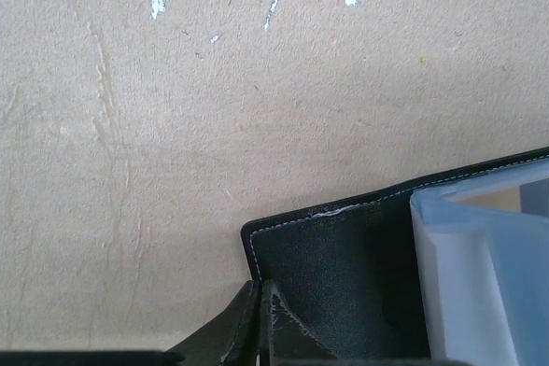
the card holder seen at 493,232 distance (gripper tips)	9.0 centimetres
